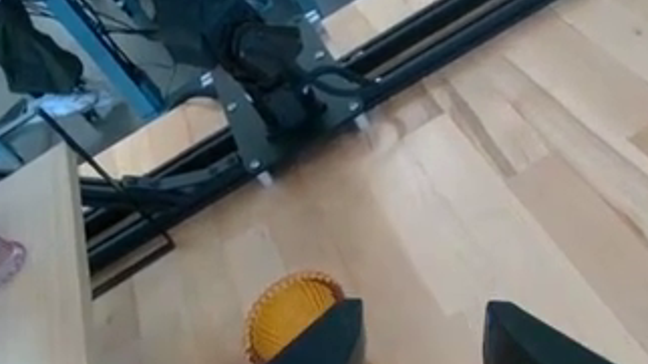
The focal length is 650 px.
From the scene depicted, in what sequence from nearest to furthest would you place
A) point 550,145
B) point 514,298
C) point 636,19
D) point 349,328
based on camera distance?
point 349,328
point 514,298
point 550,145
point 636,19

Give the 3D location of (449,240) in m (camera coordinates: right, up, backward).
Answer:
(0.098, -0.045, -0.494)

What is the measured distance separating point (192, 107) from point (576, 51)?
0.430 m

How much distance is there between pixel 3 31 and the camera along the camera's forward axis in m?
1.964

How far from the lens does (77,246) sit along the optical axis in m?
0.438

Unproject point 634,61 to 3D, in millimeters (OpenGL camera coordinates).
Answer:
(260, 101, -531)

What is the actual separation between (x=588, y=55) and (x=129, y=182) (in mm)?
429

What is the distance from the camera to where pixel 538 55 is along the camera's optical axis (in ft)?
1.921

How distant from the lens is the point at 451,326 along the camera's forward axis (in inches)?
17.51

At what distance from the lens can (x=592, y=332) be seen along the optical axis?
39.8 cm

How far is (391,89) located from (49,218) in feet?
1.065

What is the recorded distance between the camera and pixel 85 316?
39.1 cm

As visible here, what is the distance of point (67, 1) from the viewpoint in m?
1.773

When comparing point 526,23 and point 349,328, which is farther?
point 526,23

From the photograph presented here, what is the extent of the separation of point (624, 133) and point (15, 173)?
0.479 m

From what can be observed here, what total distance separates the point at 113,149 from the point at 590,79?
536mm

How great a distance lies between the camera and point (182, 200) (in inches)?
25.01

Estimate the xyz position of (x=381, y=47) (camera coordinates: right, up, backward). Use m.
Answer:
(0.059, 0.134, -0.659)

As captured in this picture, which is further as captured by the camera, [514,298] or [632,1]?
[632,1]

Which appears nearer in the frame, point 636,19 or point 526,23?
point 636,19

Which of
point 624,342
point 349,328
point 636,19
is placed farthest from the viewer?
point 636,19

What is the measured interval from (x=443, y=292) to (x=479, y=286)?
0.027 meters

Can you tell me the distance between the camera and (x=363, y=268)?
513mm
